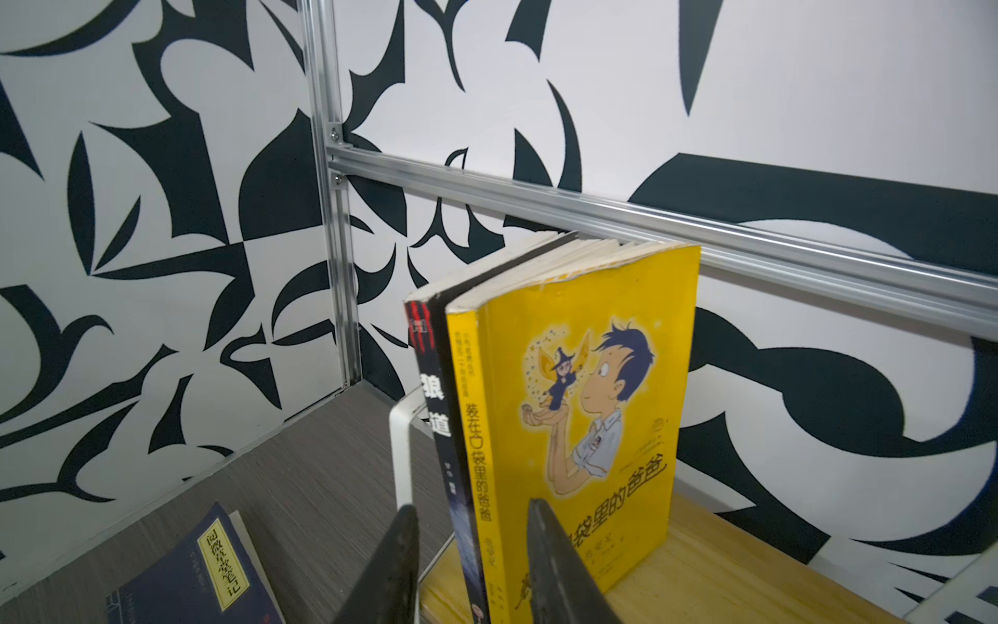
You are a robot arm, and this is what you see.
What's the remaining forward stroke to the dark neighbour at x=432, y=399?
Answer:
6 cm
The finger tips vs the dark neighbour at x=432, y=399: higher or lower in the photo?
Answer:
lower
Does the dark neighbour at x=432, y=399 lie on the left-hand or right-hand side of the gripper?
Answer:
left
